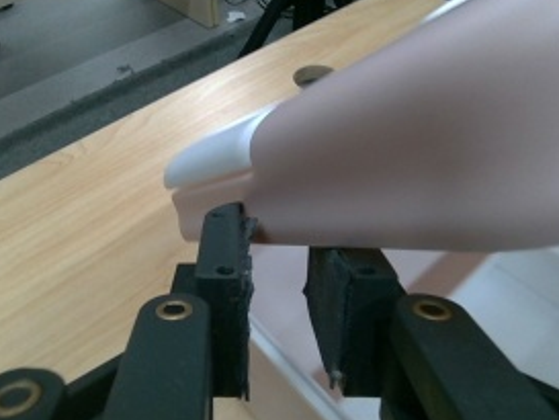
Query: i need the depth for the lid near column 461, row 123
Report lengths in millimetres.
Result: 65 millimetres
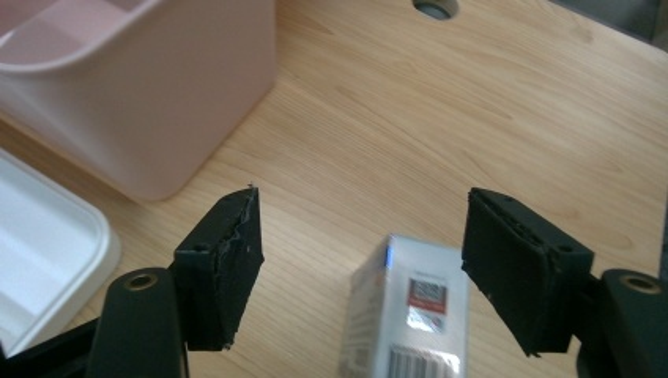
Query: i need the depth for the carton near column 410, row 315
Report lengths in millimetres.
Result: 132 millimetres
